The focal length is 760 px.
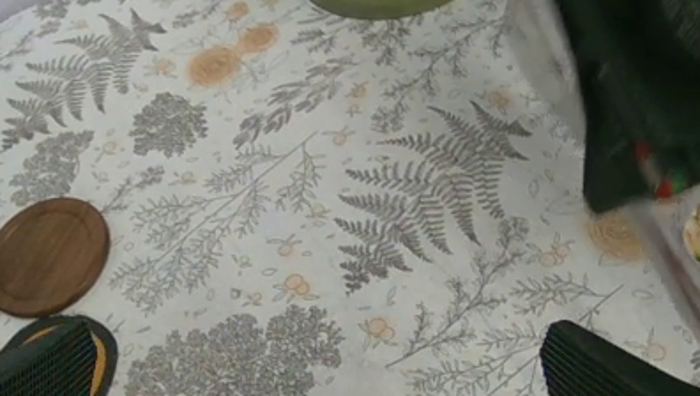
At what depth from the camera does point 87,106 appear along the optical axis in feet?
1.886

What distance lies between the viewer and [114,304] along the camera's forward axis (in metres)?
0.473

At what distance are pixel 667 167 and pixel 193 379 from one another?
292 mm

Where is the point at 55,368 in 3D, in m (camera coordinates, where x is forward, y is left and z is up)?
(0.123, 0.049, -0.028)

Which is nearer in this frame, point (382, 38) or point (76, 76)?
point (382, 38)

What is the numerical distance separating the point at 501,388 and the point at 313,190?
0.574 feet

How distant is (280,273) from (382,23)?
21.1cm

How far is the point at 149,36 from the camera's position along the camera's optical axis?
0.605 meters

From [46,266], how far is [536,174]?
320 millimetres

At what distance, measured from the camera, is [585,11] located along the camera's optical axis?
253mm

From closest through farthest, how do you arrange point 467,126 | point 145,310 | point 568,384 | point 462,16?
point 568,384 → point 145,310 → point 467,126 → point 462,16

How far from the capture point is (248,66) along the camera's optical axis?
0.568m

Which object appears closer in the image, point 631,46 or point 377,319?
point 631,46

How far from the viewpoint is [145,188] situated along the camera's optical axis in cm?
52.1

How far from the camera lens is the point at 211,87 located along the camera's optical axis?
0.562 meters

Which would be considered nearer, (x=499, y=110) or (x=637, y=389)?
(x=637, y=389)

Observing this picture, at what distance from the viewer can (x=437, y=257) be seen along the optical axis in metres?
0.451

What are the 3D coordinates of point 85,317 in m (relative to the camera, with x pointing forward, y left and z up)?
(0.465, 0.165, -0.074)

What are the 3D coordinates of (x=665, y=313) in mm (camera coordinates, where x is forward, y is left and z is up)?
(408, -169, -62)

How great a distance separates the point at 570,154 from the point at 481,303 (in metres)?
0.115

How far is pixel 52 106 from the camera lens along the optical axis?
58.2 centimetres

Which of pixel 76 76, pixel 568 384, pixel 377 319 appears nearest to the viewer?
pixel 568 384

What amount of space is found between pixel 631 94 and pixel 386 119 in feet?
0.908
